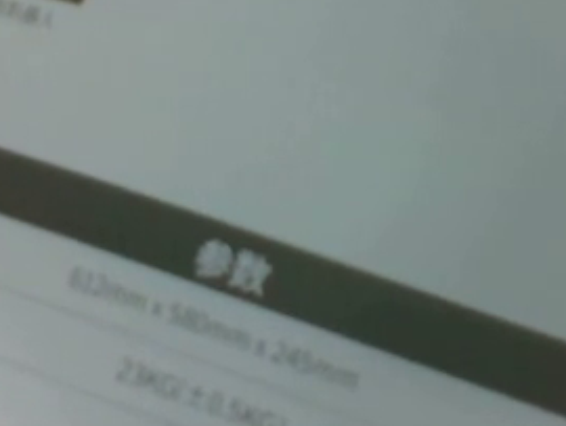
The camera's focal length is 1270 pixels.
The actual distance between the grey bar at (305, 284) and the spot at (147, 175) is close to 0.9 inches.
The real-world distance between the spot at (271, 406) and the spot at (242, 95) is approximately 1.4 inches.
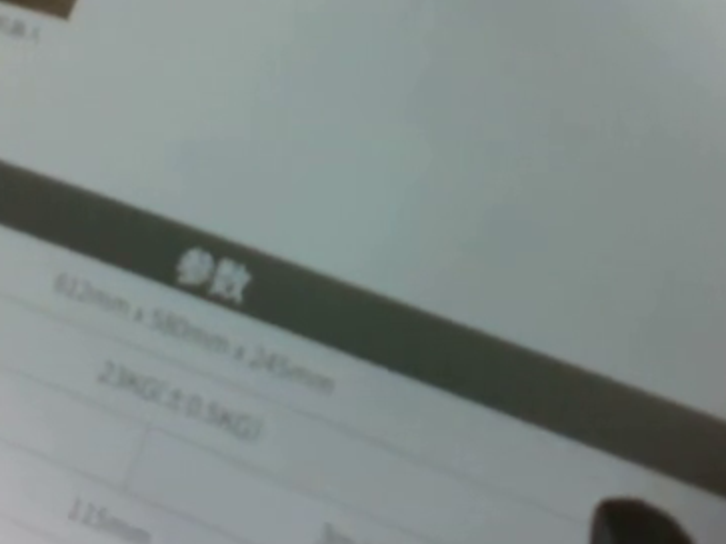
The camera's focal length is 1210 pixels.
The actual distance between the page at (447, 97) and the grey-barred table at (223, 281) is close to 1.3 inches.
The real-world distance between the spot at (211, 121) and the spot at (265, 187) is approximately 0.4 inches.
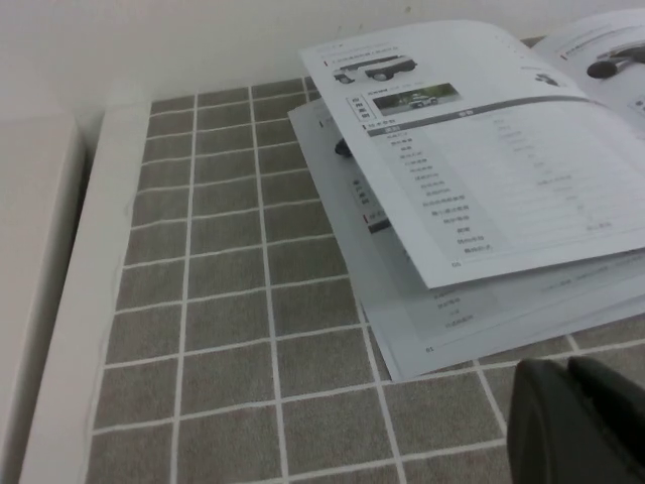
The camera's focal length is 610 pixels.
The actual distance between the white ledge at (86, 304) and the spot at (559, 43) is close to 16.5 inches.
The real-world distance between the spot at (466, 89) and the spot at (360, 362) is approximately 8.3 inches.
